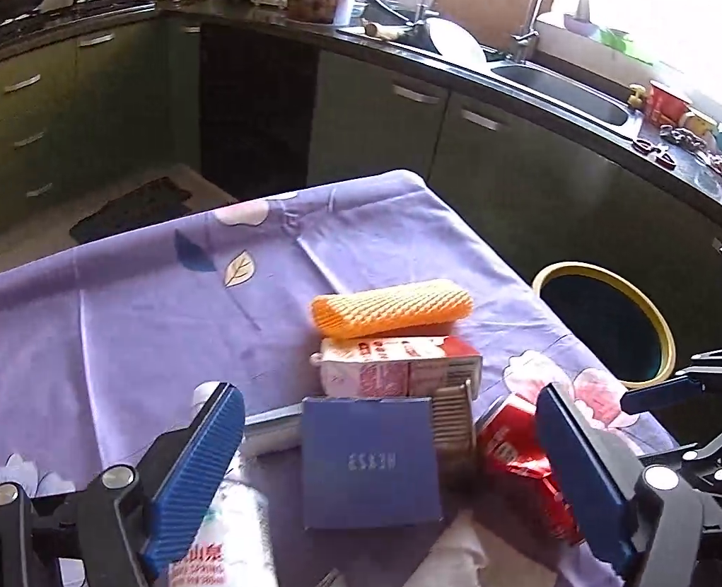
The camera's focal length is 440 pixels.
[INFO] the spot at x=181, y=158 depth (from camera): 175.0cm
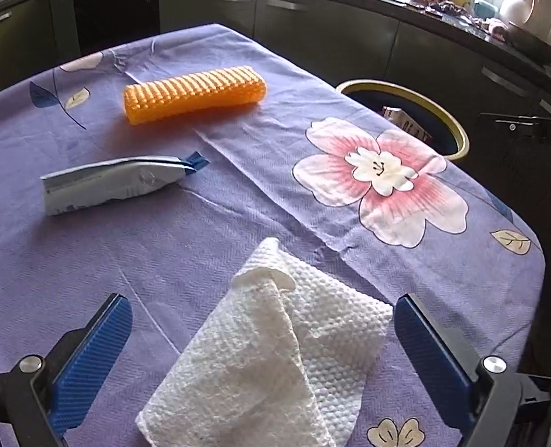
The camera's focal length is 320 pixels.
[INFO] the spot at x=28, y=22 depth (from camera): 100.6cm
